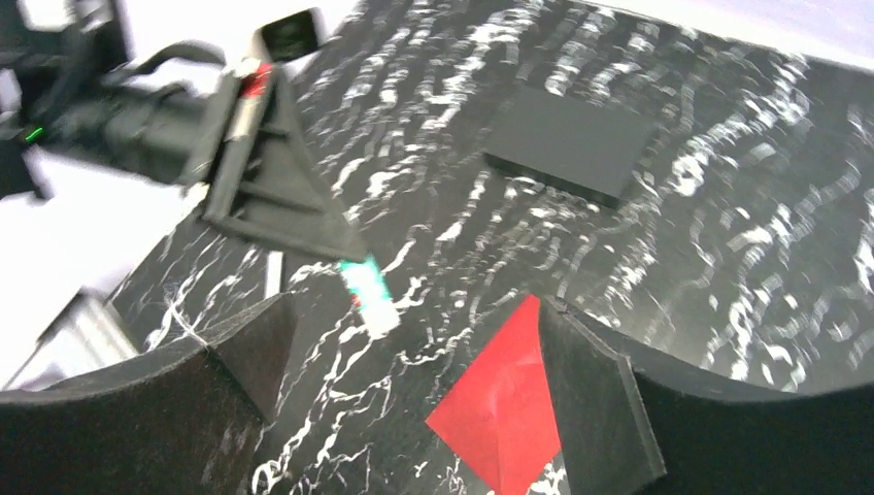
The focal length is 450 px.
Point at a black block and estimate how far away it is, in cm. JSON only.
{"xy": [570, 142], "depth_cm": 47.9}
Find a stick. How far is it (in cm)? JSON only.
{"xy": [368, 297], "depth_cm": 26.0}
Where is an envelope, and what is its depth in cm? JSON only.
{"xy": [505, 407], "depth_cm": 41.7}
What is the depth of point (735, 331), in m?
0.387
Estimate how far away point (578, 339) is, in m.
0.108
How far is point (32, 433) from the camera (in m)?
0.052
